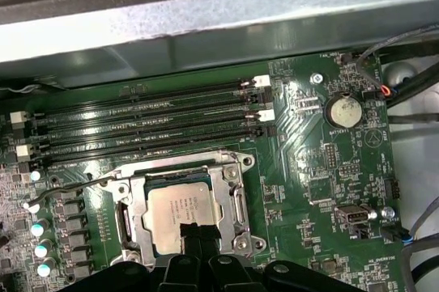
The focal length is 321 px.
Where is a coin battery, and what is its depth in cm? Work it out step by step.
Location: (342, 111)
Opposite edges: (323, 110), (362, 110)
Size in the image = 362 - 323 = 39 px
Real size ≈ 2.3 cm
Depth = focal length × real size / size in the image = 321 × 2.3 / 39 = 18.9 cm
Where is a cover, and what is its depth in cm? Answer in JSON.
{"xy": [234, 195], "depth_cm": 20.3}
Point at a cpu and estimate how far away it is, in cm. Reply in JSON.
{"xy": [178, 211], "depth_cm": 20.0}
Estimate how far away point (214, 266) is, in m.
0.110
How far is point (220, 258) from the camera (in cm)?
11.6
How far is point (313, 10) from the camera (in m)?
0.059
